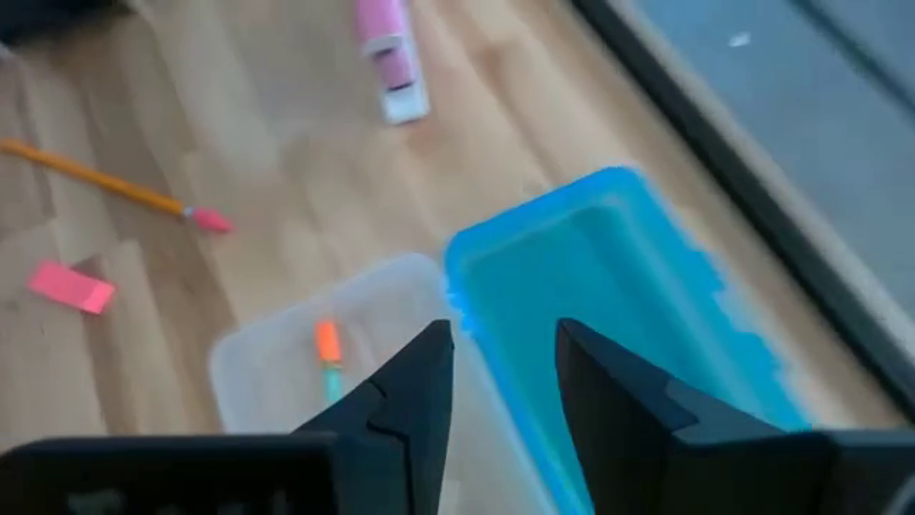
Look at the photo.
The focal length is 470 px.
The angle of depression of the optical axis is 70 deg.
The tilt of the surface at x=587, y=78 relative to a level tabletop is 0 deg.
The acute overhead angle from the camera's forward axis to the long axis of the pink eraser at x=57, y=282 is 66 deg.
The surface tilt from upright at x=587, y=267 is 88 deg.
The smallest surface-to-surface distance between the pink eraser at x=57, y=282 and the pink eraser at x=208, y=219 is 2.5 inches.
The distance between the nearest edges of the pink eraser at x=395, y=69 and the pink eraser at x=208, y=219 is 5.4 inches.
